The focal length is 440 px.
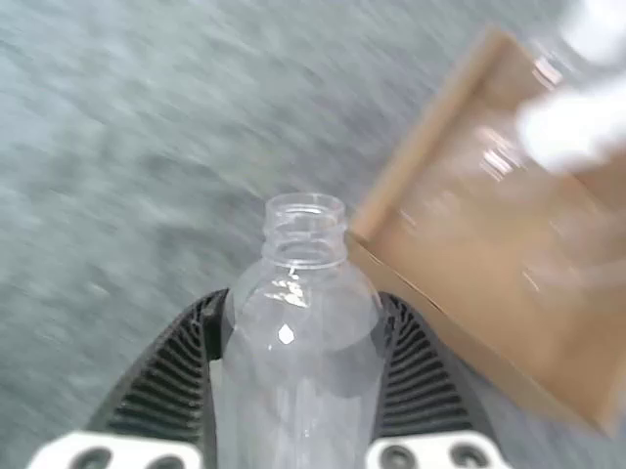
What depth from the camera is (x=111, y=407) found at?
0.278ft

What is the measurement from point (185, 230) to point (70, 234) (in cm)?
6.6

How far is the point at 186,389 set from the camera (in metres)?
0.093

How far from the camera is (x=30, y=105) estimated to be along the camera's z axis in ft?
0.899

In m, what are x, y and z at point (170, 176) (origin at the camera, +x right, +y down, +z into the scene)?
(-0.095, -0.037, 0.277)

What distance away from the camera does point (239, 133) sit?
29.4 cm

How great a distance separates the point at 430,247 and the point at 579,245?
4.72 inches

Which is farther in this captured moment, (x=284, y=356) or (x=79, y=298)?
(x=79, y=298)

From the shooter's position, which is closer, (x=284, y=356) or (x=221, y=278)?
(x=284, y=356)

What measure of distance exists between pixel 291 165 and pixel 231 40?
0.327ft

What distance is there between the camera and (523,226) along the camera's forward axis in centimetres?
34.2

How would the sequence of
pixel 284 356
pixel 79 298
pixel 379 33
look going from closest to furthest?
pixel 284 356 < pixel 79 298 < pixel 379 33

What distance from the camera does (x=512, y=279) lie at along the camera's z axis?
0.331 metres

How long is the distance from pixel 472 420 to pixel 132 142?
0.262 metres

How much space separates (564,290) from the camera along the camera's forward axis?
33.3 cm

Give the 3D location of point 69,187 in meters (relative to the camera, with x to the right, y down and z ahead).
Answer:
(-0.153, -0.029, 0.269)

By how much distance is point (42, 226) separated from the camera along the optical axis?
0.262m
